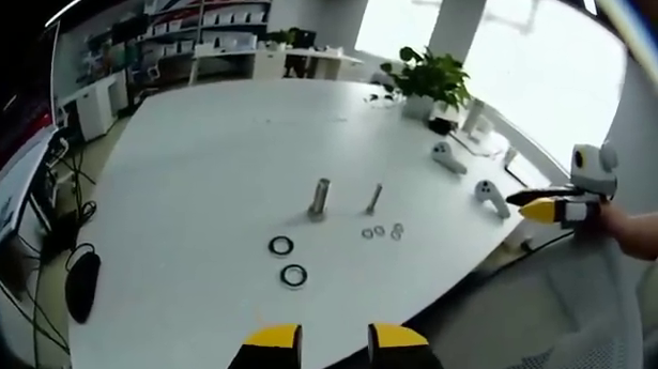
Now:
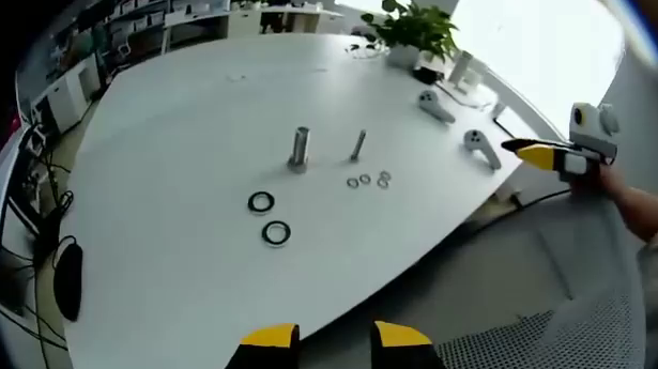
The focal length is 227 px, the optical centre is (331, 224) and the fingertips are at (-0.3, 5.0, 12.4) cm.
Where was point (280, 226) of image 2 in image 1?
[297, 270]
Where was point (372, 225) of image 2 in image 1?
[384, 274]
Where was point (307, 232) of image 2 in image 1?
[323, 277]
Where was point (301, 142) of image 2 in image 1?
[321, 193]
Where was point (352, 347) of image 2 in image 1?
out of view
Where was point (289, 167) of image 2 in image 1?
[309, 215]
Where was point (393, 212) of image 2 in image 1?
[404, 262]
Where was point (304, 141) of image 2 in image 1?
[325, 192]
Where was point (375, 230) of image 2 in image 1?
[386, 279]
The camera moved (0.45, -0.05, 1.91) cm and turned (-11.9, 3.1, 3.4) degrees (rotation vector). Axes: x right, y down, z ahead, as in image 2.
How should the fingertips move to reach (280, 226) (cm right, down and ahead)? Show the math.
In image 1: (297, 270)
Lens distortion: small
Corrected for the turn = (297, 270) rotated by (11.9, -3.1, -3.4) degrees = (287, 225)
Parallax in x = 287 - 280 = 7 px, too small to triangulate
Depth ≈ 27.5 cm
Right of the camera ≈ -6.4 cm
Down from the camera ≈ 0.2 cm
From the fingertips = (right, down, depth) - fingertips = (-6.4, 0.2, 27.5) - (-0.3, 5.0, 12.4) = (-6.1, -4.8, 15.1) cm
Would closing now pinch that exact spot? no
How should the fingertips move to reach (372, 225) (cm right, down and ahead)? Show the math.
In image 1: (384, 274)
Lens distortion: small
Corrected for the turn = (384, 274) rotated by (11.9, -3.1, -3.4) degrees = (372, 223)
Parallax in y = 223 - 225 = -2 px, too small to triangulate
Depth ≈ 30.5 cm
Right of the camera = (x - centre x) · depth / focal length = (372 - 331) · 30.5 / 227 = 5.5 cm
Down from the camera = (y - centre y) · depth / focal length = (225 - 224) · 30.5 / 227 = 0.1 cm
From the fingertips = (right, down, depth) - fingertips = (5.5, 0.1, 30.5) - (-0.3, 5.0, 12.4) = (5.8, -4.9, 18.1) cm
Would closing now pinch that exact spot? no
